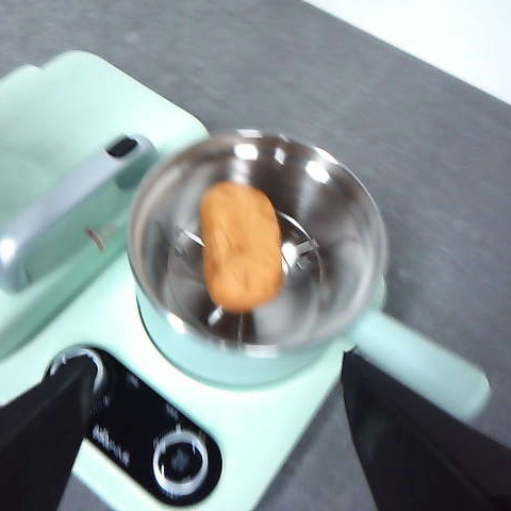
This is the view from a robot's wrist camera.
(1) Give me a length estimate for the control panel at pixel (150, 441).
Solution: close to 94 mm
